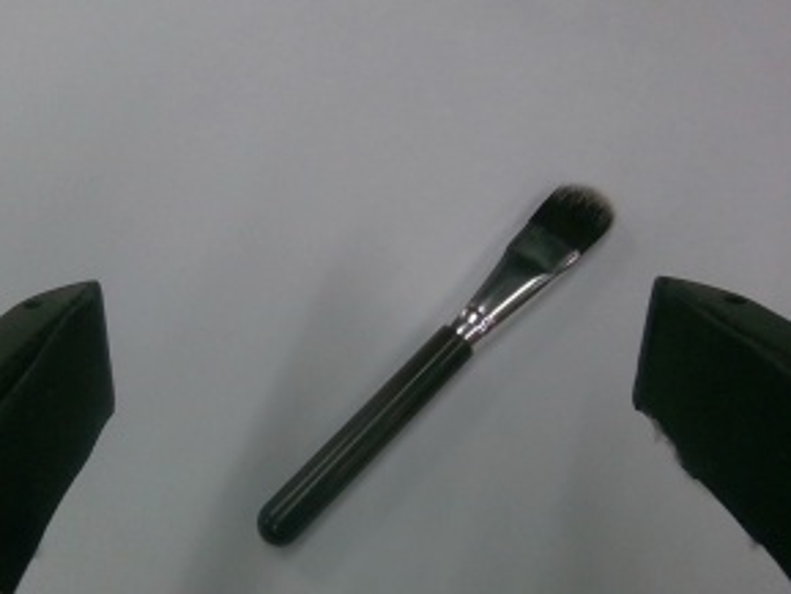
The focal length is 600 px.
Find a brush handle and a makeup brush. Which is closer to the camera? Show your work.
Brush handle: at (324, 477), depth ≈ 15.6 cm
Makeup brush: at (570, 220), depth ≈ 18.3 cm
Depths: 15.6 < 18.3
Answer: brush handle
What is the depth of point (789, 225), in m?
0.186
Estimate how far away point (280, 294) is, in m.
0.184
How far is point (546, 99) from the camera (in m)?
0.207
